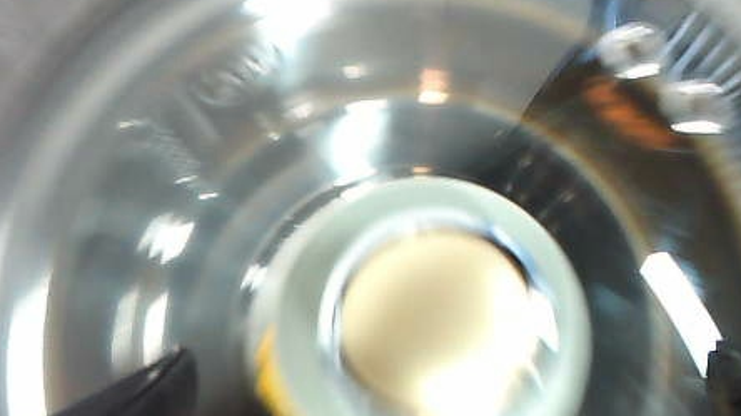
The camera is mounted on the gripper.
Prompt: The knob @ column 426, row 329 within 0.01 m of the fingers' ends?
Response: no

